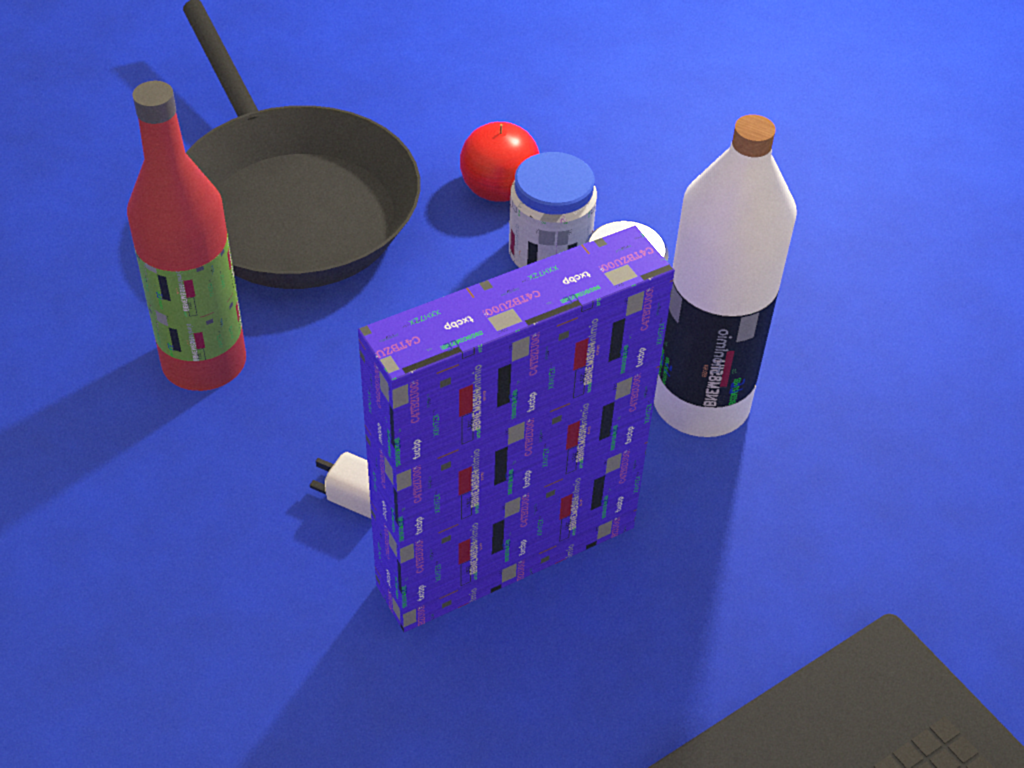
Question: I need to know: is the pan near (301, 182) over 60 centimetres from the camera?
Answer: yes

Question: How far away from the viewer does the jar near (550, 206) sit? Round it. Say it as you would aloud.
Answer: one hundred thirty-five centimetres

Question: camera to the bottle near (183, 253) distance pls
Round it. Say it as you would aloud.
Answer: one hundred twenty centimetres

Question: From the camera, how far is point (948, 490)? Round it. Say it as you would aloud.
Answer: one hundred twenty-eight centimetres

